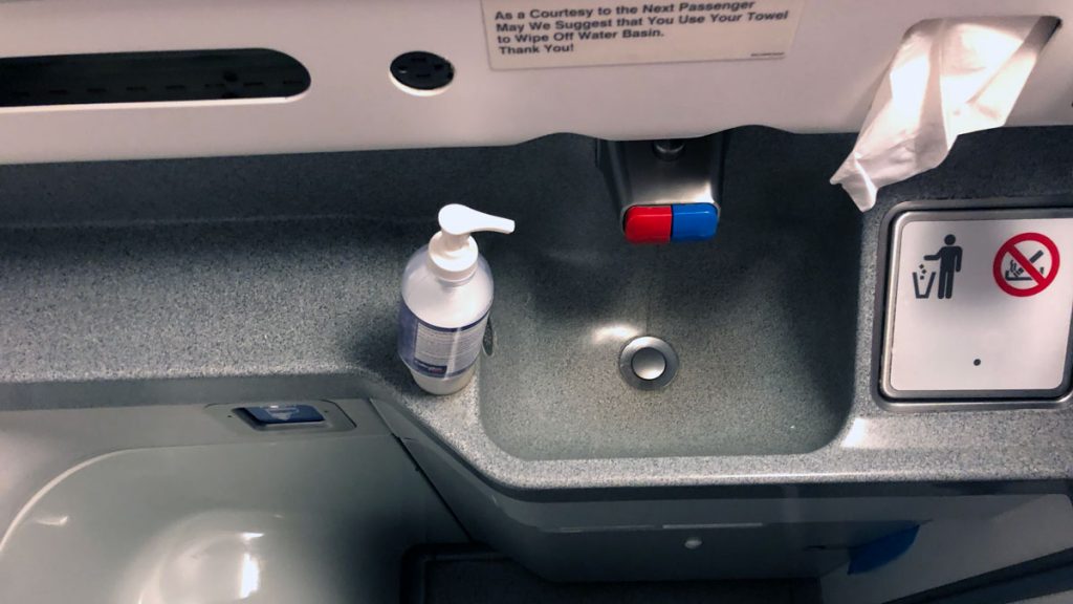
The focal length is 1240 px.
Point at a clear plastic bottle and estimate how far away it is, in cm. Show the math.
Pixel: (447, 301)
Endpoints: (431, 391), (464, 207)
Size in the image = √((464 - 431)² + (391 - 207)²) = 187 px
True size ≈ 12.8 cm
Distance = focal length × true size / size in the image = 1240 × 12.8 / 187 = 84.9 cm
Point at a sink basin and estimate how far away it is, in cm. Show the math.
Pixel: (696, 304)
Endpoints: (483, 388), (856, 272)
Size in the image = √((856 - 483)² + (388 - 272)²) = 391 px
True size ≈ 34.3 cm
Distance = focal length × true size / size in the image = 1240 × 34.3 / 391 = 108.8 cm
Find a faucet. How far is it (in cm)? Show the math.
Pixel: (664, 187)
Endpoints: (596, 164), (718, 203)
Size in the image = √((718 - 596)² + (203 - 164)²) = 128 px
True size ≈ 9.2 cm
Distance = focal length × true size / size in the image = 1240 × 9.2 / 128 = 89.1 cm
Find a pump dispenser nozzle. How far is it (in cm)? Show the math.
Pixel: (459, 240)
Endpoints: (434, 272), (484, 213)
Size in the image = √((484 - 434)² + (272 - 213)²) = 77 px
True size ≈ 5.1 cm
Distance = focal length × true size / size in the image = 1240 × 5.1 / 77 = 82.1 cm
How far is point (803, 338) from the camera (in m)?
1.065
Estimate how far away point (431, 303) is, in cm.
84.0
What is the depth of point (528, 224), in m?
1.072
